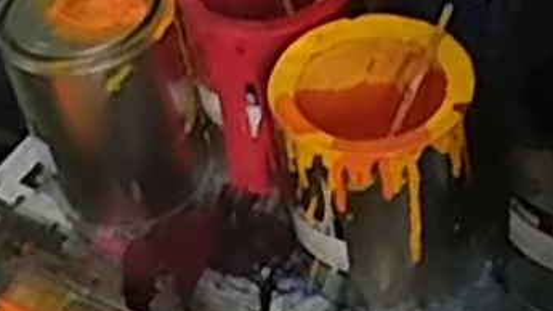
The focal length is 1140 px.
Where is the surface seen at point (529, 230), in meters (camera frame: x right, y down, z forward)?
(0.138, 0.041, 0.616)

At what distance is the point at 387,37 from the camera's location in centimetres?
64.1

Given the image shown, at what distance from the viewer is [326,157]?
1.934 feet

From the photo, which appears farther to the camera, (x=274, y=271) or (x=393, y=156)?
(x=274, y=271)

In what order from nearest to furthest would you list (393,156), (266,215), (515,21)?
1. (393,156)
2. (515,21)
3. (266,215)

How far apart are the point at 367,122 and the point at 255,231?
103 millimetres

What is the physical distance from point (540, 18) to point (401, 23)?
0.082 metres

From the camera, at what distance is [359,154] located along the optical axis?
0.583 meters

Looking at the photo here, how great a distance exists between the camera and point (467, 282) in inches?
26.81

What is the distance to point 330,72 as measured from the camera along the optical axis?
68.1 centimetres

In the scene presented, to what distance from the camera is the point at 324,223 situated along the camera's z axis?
633mm

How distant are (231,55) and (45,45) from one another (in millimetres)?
108

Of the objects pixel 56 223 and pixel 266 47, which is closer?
pixel 266 47

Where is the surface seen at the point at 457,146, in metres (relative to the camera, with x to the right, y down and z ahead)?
(0.096, -0.005, 0.600)

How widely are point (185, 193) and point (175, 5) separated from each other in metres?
0.136

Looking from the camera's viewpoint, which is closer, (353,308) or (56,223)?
(353,308)

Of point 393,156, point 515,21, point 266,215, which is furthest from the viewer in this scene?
point 266,215

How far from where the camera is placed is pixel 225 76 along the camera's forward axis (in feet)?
2.243

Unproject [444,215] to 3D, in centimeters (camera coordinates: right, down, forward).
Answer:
(10.0, 3.6, 67.2)

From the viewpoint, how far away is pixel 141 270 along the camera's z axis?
69.4cm

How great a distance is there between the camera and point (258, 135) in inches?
27.97

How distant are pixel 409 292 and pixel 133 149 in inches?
7.68

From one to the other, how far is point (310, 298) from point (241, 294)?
0.139 ft
